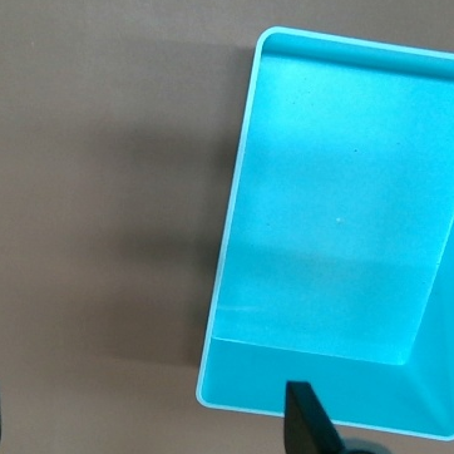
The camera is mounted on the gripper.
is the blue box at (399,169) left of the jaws no
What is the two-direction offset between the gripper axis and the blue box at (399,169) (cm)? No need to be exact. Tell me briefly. Go 22 centimetres to the right and 7 centimetres up.
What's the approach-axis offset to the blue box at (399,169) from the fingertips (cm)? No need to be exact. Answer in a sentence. Projected onto the approach axis, the distance from the fingertips to the blue box at (399,169) comes to 30 centimetres.
